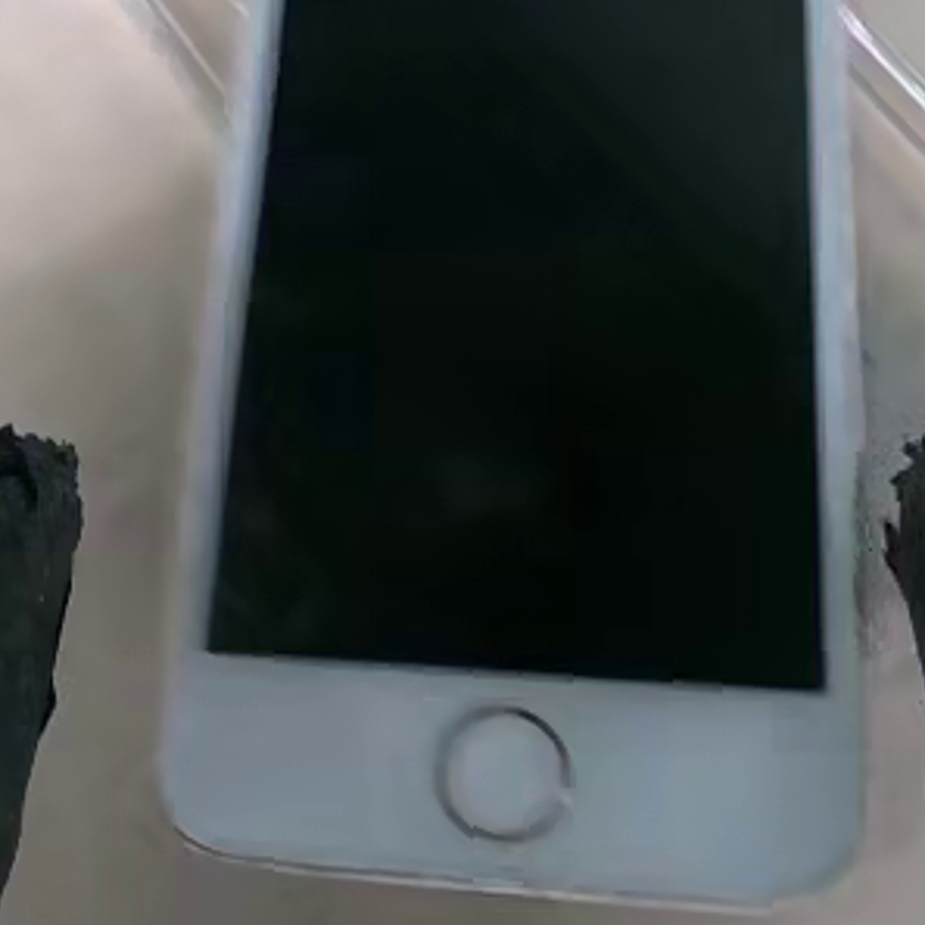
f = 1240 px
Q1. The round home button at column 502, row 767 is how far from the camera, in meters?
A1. Its depth is about 0.097m.

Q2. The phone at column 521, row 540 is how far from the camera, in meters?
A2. Its depth is about 0.102m.

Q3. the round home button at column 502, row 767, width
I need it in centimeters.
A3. Approximately 1.1cm.

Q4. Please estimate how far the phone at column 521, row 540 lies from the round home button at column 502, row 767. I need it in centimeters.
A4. Estimated: 1.8cm.

